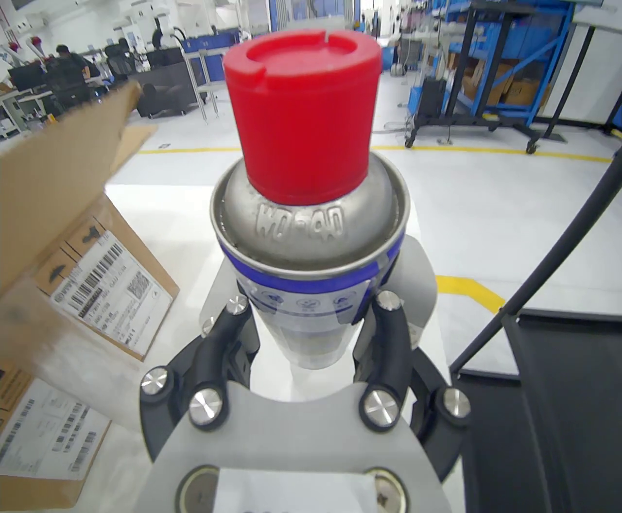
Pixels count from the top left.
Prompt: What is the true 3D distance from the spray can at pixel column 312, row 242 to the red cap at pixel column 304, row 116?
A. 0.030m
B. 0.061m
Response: A

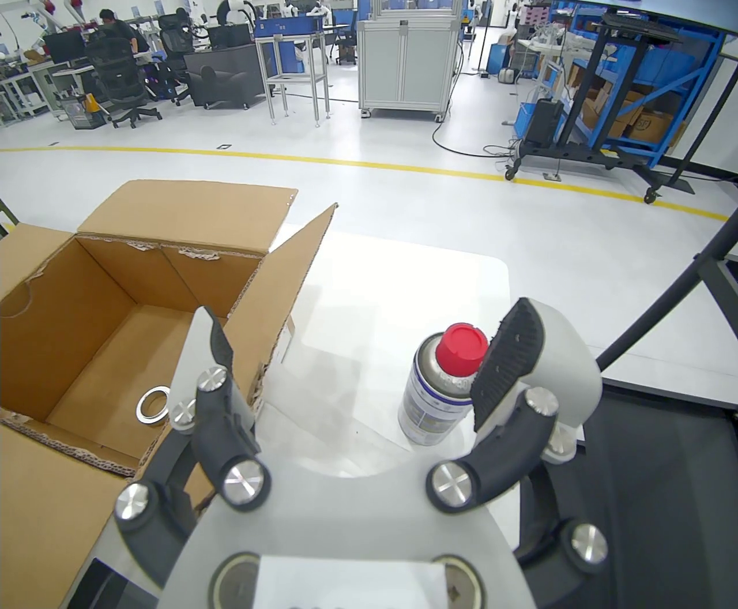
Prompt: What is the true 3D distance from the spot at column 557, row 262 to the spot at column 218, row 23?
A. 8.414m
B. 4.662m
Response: B

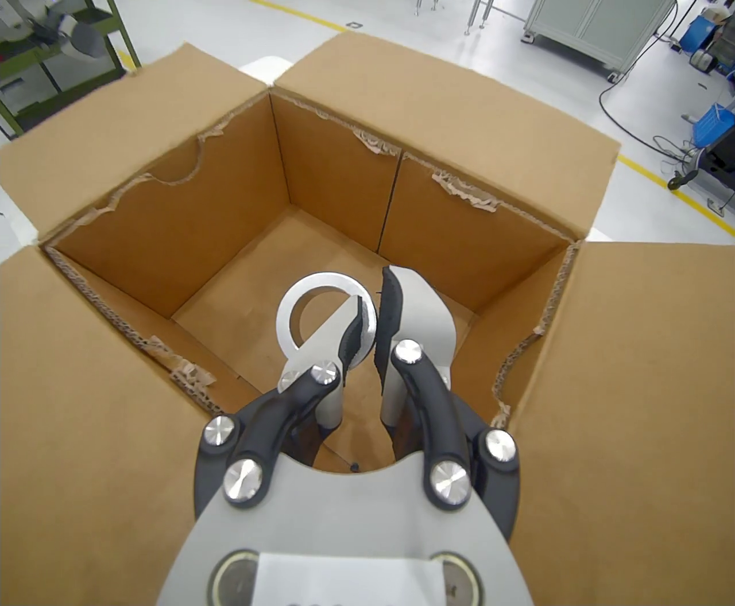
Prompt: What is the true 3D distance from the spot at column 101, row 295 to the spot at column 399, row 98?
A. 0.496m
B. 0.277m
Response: B

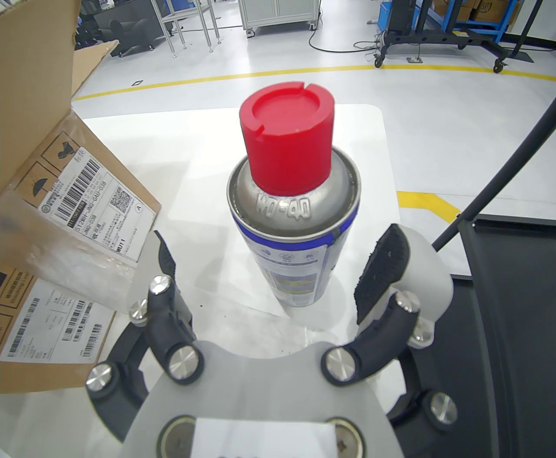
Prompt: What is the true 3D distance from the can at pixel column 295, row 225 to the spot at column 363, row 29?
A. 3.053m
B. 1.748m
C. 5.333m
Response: A

